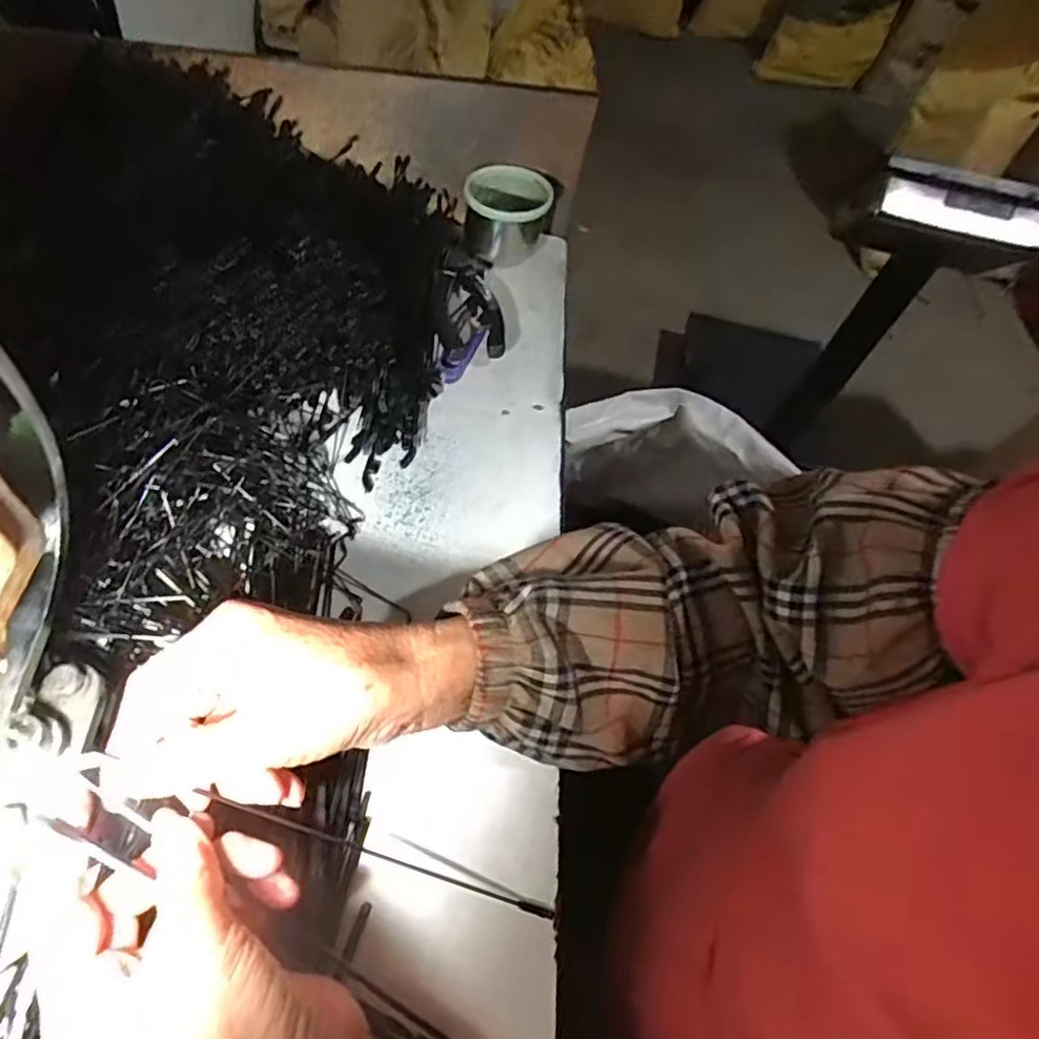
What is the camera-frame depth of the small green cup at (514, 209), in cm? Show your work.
Edge pixels: (509, 164), (509, 266)
Actual size across the view ≈ 8.5 cm
Size in pixels = 266 - 164 = 102 px
Focal length ≈ 660 px
Depth = focal length * actual size / size in pixels = 660 * 8.5 / 102 = 55.0 cm
